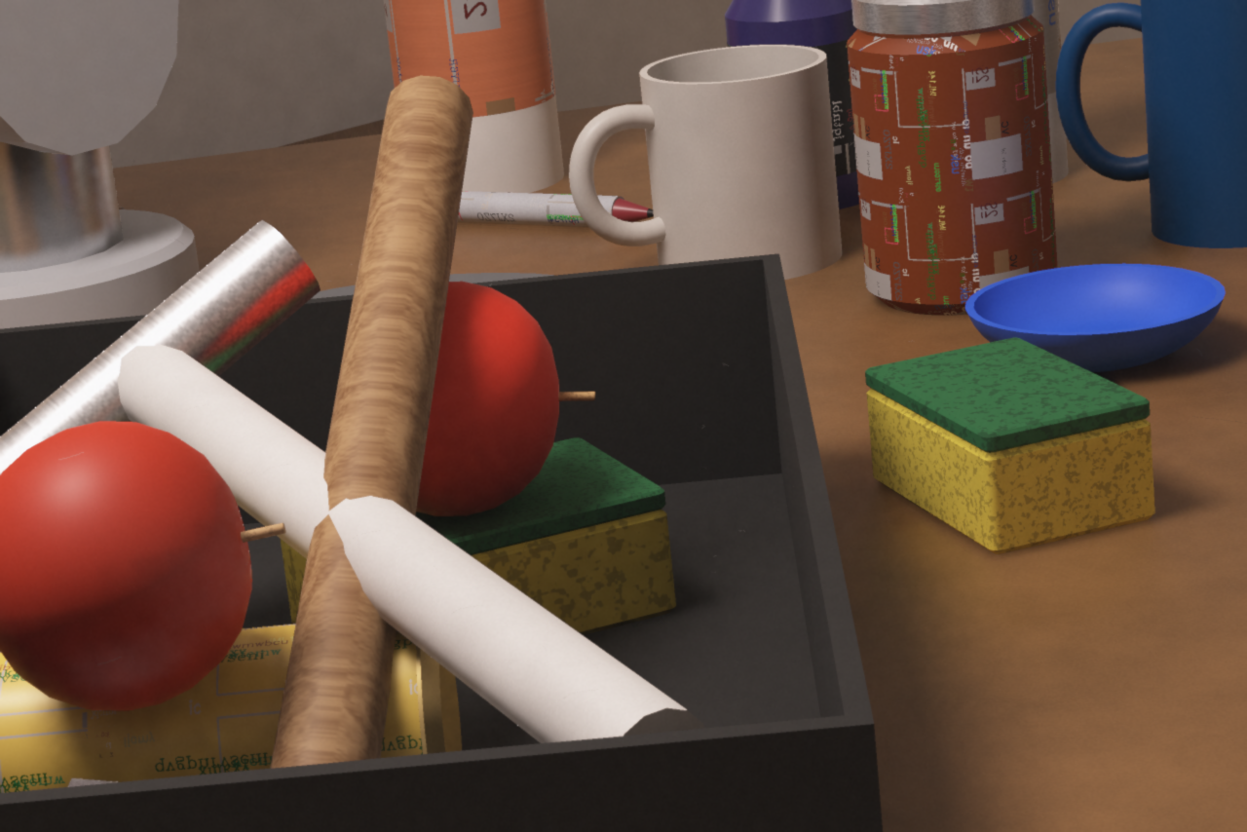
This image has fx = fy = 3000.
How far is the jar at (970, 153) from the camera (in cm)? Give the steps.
Real size ~ 7.3 cm
Endpoints: (856, 160), (1050, 149)
Size in the image = sqrt((1050 - 856)**2 + (160 - 149)**2) = 194 px
Depth = focal length * real size / size in the image = 3000 * 7.3 / 194 = 112.9 cm
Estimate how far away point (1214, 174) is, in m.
1.19
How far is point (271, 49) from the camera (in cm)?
472.2
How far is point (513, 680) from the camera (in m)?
0.66
